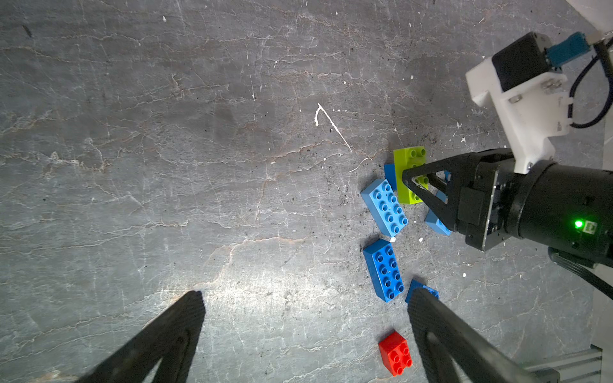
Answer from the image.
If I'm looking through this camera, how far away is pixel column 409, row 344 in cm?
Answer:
approximately 30.5 centimeters
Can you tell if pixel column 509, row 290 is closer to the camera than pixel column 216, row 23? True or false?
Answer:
false
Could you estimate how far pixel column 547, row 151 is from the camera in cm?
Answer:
approximately 16.4 centimeters
